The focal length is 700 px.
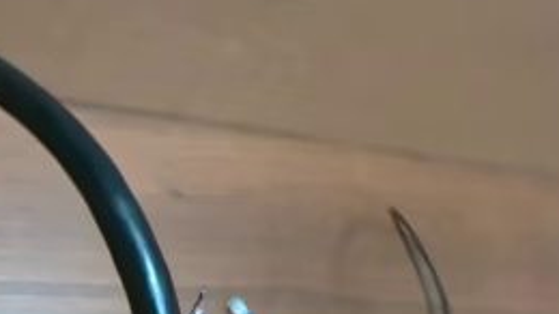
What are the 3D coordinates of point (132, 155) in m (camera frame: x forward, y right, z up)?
(0.618, -0.133, 0.001)

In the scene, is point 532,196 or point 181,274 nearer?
point 181,274

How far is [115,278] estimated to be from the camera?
1.831ft

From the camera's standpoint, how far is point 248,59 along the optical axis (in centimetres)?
59.8

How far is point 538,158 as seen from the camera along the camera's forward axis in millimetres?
884

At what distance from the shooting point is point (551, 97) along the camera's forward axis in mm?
747

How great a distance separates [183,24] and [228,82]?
0.316 ft

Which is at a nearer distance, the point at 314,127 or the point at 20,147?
the point at 20,147

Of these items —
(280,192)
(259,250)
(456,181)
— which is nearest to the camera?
(259,250)

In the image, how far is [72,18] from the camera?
51.0 centimetres

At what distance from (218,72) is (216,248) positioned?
155 millimetres

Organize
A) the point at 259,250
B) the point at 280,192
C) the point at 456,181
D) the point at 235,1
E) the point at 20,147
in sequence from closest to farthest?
the point at 235,1 → the point at 20,147 → the point at 259,250 → the point at 280,192 → the point at 456,181

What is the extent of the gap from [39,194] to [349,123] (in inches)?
12.83

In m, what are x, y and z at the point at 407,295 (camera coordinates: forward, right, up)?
(0.721, 0.122, -0.135)

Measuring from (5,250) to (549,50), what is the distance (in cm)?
50.3

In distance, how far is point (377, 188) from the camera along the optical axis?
0.77 m

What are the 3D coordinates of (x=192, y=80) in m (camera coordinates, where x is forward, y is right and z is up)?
(0.614, -0.079, 0.068)

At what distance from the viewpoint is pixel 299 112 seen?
2.273 ft

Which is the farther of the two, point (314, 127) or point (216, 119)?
point (314, 127)

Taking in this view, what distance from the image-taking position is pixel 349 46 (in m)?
0.61

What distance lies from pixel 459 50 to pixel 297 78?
0.14m

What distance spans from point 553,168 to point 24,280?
0.67 meters

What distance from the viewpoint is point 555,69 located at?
0.70 meters
